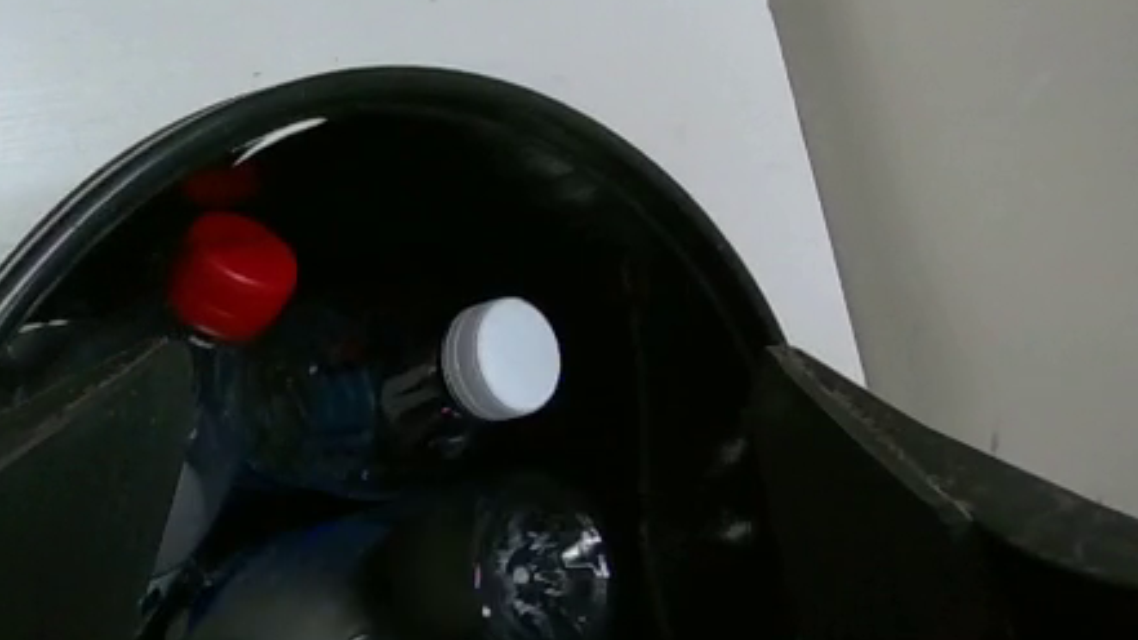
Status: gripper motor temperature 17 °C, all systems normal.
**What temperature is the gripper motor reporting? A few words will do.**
17 °C

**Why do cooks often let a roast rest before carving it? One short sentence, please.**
Resting helps the meat keep more of its juices when it is cut.

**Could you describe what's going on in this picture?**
The view looks down into a dark, round container holding what look like plastic bottles, at least two of them with caps on. The container rests on a pale surface, and dark gripper jaws reach in from the left and right edges.

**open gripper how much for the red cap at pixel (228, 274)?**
About 0.031 m

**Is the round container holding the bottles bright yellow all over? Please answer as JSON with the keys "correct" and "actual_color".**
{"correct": false, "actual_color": "black"}

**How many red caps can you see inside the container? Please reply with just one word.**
One

